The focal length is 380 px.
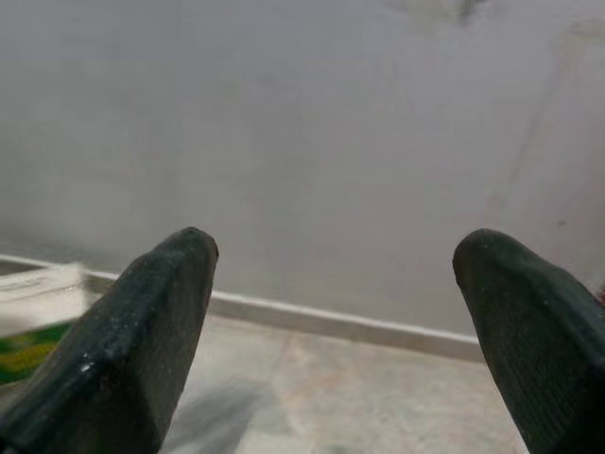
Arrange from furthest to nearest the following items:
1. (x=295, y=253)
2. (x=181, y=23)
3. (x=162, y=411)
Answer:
(x=295, y=253)
(x=181, y=23)
(x=162, y=411)

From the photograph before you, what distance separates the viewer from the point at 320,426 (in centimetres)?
90.9

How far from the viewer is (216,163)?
838 millimetres

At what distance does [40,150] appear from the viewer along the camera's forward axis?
2.915 ft

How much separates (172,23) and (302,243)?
21.08 inches

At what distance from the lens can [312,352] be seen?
1063mm

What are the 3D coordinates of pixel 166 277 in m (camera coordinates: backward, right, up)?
(-0.071, -0.025, -0.010)

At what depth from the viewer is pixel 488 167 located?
771mm

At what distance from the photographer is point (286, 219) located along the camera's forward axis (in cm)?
89.1

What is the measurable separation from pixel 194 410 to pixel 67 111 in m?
0.740

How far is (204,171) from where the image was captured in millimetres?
854

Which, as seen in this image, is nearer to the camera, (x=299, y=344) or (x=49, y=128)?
(x=49, y=128)

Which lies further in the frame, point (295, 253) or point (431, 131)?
point (295, 253)

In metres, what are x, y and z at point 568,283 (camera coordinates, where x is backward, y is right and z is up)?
(-0.069, 0.048, -0.011)

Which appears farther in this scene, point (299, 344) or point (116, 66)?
point (299, 344)

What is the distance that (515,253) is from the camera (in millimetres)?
81

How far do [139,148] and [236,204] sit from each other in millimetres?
245

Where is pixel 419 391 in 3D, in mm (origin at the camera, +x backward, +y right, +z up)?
(-991, 305, -436)

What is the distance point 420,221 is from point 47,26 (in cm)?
86.3

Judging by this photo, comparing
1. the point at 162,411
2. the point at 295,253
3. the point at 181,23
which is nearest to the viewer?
the point at 162,411

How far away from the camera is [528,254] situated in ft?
0.261

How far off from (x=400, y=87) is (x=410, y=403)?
0.754 m

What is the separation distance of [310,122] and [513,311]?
0.736 meters
